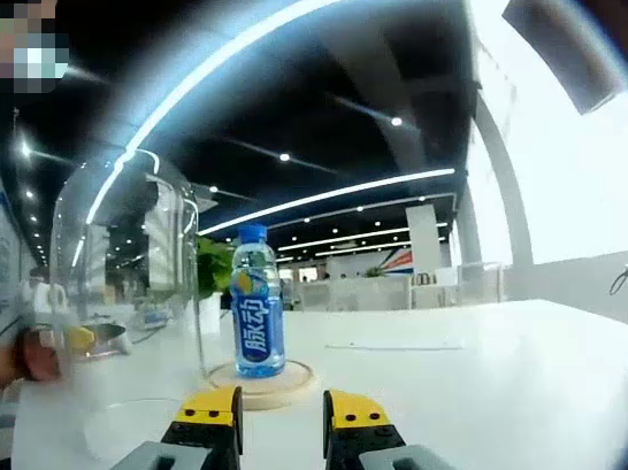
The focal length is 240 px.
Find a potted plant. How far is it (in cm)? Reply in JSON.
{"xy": [213, 255], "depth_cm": 66.9}
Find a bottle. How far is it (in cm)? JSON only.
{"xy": [257, 307], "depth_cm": 30.9}
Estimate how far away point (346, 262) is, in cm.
520.8
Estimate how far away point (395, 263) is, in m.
5.084
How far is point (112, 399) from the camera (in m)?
0.226
